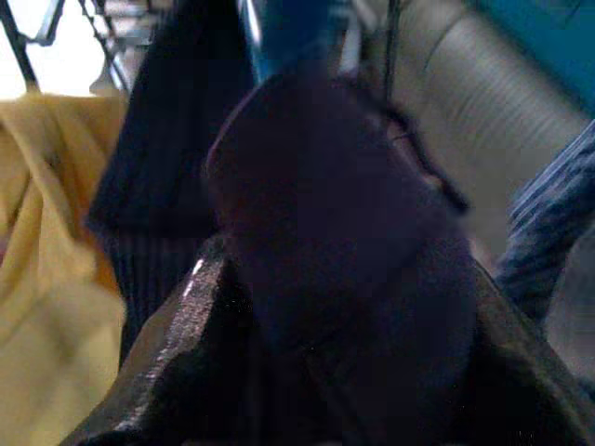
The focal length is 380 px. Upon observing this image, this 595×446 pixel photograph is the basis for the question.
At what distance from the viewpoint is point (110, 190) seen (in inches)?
3.96

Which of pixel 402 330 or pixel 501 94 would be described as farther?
pixel 501 94

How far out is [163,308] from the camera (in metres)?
0.069

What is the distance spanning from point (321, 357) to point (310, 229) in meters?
0.021

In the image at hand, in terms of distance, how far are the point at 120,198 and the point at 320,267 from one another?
0.066 meters

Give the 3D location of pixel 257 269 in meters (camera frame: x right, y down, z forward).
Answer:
(-0.007, 0.009, 0.064)

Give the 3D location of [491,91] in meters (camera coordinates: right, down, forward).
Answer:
(0.377, -0.251, 0.733)

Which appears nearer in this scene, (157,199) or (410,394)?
(410,394)

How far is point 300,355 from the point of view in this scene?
62mm

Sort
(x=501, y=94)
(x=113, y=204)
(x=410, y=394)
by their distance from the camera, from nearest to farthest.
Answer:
(x=410, y=394)
(x=113, y=204)
(x=501, y=94)

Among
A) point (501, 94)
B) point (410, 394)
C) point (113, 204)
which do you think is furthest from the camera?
point (501, 94)

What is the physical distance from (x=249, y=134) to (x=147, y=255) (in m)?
0.054

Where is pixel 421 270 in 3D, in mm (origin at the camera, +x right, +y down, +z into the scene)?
(20, 8, 61)

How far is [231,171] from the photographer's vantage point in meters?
0.066

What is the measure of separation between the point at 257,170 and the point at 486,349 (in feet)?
0.152

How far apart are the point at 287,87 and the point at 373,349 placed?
1.79 inches

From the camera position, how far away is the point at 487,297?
0.210ft

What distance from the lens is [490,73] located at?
73.8 centimetres

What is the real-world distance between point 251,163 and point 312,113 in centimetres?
1.3

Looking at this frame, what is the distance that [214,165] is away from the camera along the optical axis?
0.225 ft

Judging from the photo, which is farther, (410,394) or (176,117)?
(176,117)

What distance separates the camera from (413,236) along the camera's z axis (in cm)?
6.2

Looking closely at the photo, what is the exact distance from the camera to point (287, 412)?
0.214 ft
